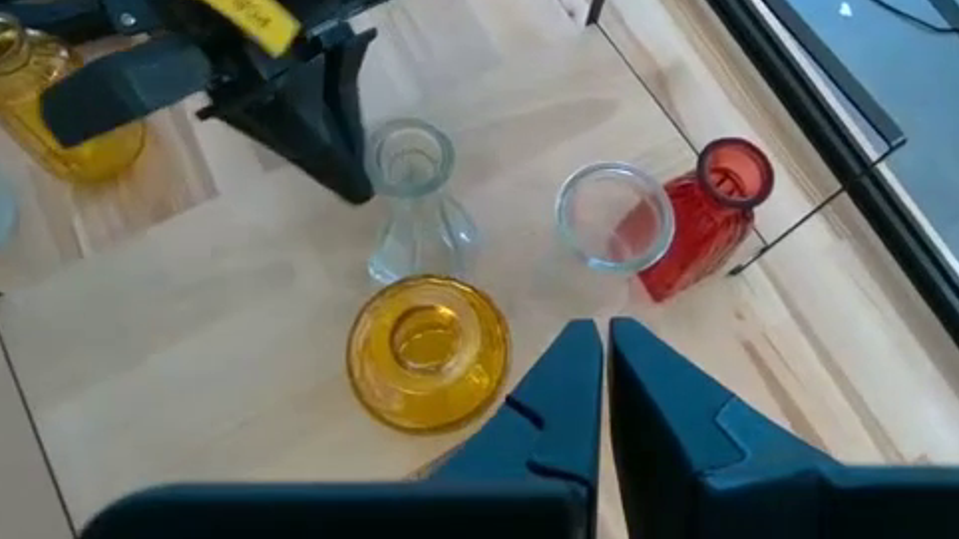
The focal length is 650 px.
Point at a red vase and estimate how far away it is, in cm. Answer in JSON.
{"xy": [717, 193], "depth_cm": 29.8}
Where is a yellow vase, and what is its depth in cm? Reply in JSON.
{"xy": [14, 58], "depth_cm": 34.1}
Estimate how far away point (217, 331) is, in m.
0.353
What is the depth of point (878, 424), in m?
0.423
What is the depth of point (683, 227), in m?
0.336
